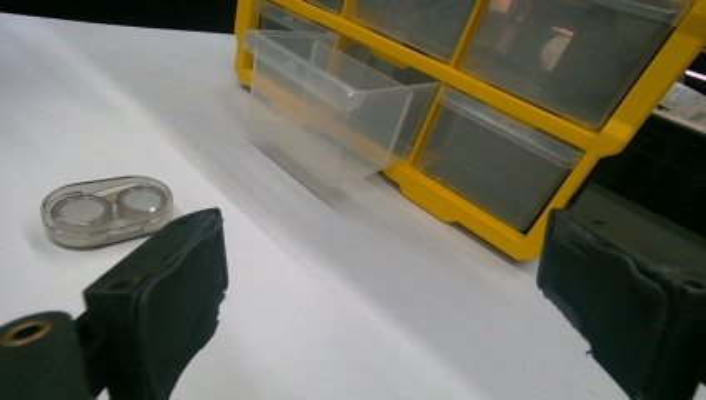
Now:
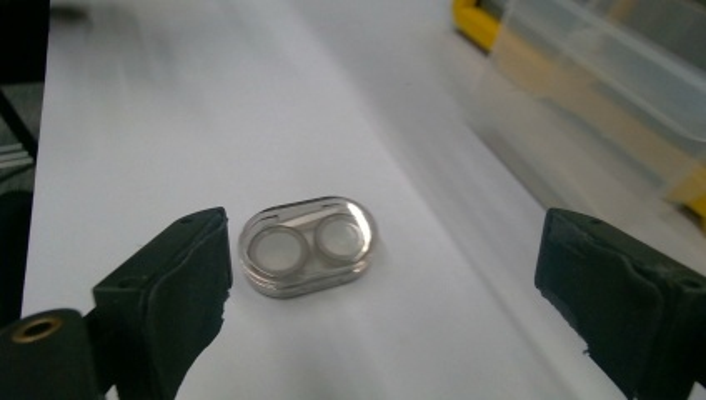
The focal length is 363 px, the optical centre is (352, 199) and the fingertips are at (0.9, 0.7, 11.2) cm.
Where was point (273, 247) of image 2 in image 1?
[78, 208]
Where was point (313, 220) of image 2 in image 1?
[116, 191]
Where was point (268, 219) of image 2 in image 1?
[73, 190]
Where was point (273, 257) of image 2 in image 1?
[77, 215]
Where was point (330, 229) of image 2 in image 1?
[131, 196]
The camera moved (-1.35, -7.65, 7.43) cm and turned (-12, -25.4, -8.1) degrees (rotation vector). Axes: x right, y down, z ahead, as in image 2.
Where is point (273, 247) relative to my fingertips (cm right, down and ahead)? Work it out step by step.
Match in image 1: (78, 208)
Lens distortion: small
Corrected for the turn = (78, 208) rotated by (12, 25.4, 8.1) degrees = (280, 113)
Shift in y = 113 − 247 = -134 px
Pixels from centre = 113 − 199 = -86 px
Depth = (focal length × move down − pixels from centre × move ahead) / shift = (363 × (-7.65) − (-86) × 7.43) / (-134) = (-2776.95 − (-638.98)) / (-134) = -2137.97 / (-134) = 16.0 cm
Right of the camera = (x − centre x) × depth / focal length = (273 − 352) × 16.0 / 363 = -3.5 cm
Down from the camera = (y − centre y) × depth / focal length = (247 − 199) × 16.0 / 363 = 2.1 cm
Offset = (right, down, depth) − fingertips = (-3.5, 2.1, 16.0) − (0.9, 0.7, 11.2) = (-4.4, 1.4, 4.8) cm
Between the fingers? no
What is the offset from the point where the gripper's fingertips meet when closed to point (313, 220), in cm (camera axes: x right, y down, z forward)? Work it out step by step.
Match in image 1: (116, 191)
Lens distortion: small
Corrected for the turn = (116, 191) rotated by (12, 25.4, 8.1) degrees = (307, 101)
Shift in y = 101 − 220 = -119 px
Pixels from centre = 101 − 199 = -98 px
Depth = (focal length × move down − pixels from centre × move ahead) / shift = (363 × (-7.65) − (-98) × 7.43) / (-119) = (-2776.95 − (-728.14)) / (-119) = -2048.81 / (-119) = 17.2 cm
Right of the camera = (x − centre x) × depth / focal length = (313 − 352) × 17.2 / 363 = -1.8 cm
Down from the camera = (y − centre y) × depth / focal length = (220 − 199) × 17.2 / 363 = 1.0 cm
Offset = (right, down, depth) − fingertips = (-1.8, 1.0, 17.2) − (0.9, 0.7, 11.2) = (-2.7, 0.3, 6.0) cm
Between the fingers? no
